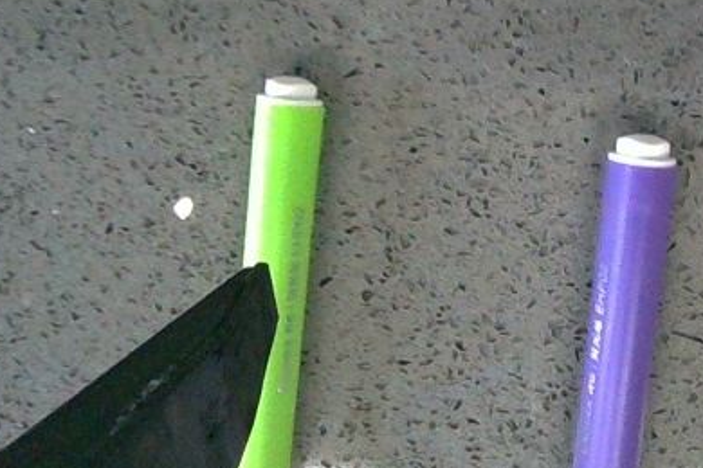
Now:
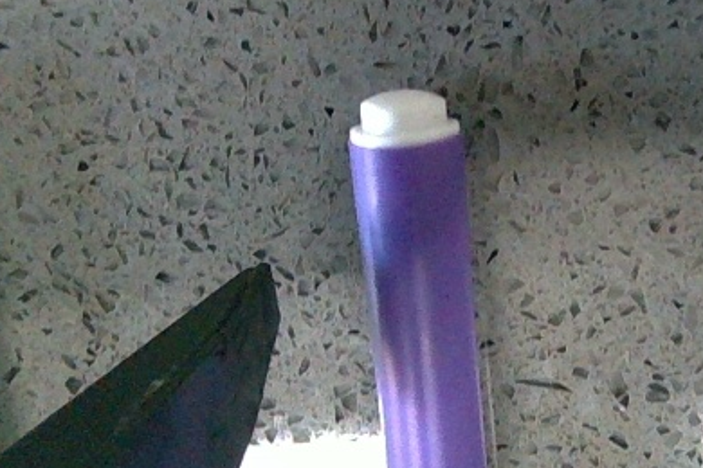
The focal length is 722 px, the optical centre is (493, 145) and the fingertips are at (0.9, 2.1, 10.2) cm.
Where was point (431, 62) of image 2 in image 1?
[657, 120]
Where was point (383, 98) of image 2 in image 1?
[633, 136]
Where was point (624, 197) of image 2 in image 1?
out of view
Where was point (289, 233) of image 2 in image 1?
[542, 213]
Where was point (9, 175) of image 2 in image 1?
[361, 148]
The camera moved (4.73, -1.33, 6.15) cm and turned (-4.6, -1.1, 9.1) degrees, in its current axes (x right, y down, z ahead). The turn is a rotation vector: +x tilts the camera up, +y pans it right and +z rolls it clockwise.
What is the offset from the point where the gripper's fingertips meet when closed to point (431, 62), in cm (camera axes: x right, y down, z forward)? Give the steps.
Match in image 1: (657, 120)
Lens distortion: small
With the camera's turn undone = (657, 120) rotated by (4.6, 1.1, -9.1) degrees = (662, 35)
Parallax in x = 662 - 431 = 231 px
Pixels from centre = 662 - 493 = 169 px
Depth = (focal length * move right - pixels from centre * move ahead) / parallax = (722 * 4.73 - 169 * 6.15) / 231 = (3415.06 - 1039.35) / 231 = 2375.71 / 231 = 10.3 cm
Right of the camera = (x - centre x) * depth / focal length = (431 - 493) * 10.3 / 722 = -0.9 cm
Down from the camera = (y - centre y) * depth / focal length = (62 - 145) * 10.3 / 722 = -1.2 cm
From the fingertips = (right, down, depth) - fingertips = (-0.9, -1.2, 10.3) - (0.9, 2.1, 10.2) = (-1.8, -3.3, 0.1) cm
If I closed now, would that point be between the fingertips? no
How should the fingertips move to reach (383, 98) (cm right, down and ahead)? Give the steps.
Match in image 1: (633, 136)
Lens distortion: small
With the camera's turn undone = (633, 136) rotated by (4.6, 1.1, -9.1) degrees = (640, 55)
Parallax in x = 640 - 383 = 257 px
Pixels from centre = 640 - 493 = 147 px
Depth = (focal length * move right - pixels from centre * move ahead) / parallax = (722 * 4.73 - 147 * 6.15) / 257 = (3415.06 - 904.05) / 257 = 2511.01 / 257 = 9.8 cm
Right of the camera = (x - centre x) * depth / focal length = (383 - 493) * 9.8 / 722 = -1.5 cm
Down from the camera = (y - centre y) * depth / focal length = (98 - 145) * 9.8 / 722 = -0.6 cm
From the fingertips = (right, down, depth) - fingertips = (-1.5, -0.6, 9.8) - (0.9, 2.1, 10.2) = (-2.4, -2.7, -0.4) cm
If I closed now, would that point be between the fingertips? no
